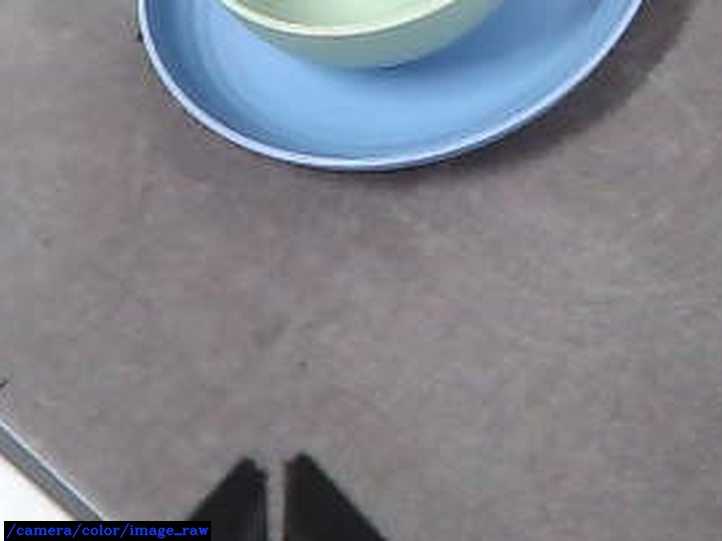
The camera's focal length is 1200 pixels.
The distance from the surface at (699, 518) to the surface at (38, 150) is 28.0 cm.
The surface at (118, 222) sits 45.1 cm from the camera.
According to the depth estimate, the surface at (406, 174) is 43.4 cm from the camera.
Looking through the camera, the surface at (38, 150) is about 47.5 cm away.
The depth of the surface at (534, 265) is 40.8 cm.
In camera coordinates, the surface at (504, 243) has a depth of 41.3 cm.
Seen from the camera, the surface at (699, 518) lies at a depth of 36.4 cm.
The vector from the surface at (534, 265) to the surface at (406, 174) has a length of 5.9 cm.
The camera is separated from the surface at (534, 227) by 41.4 cm.
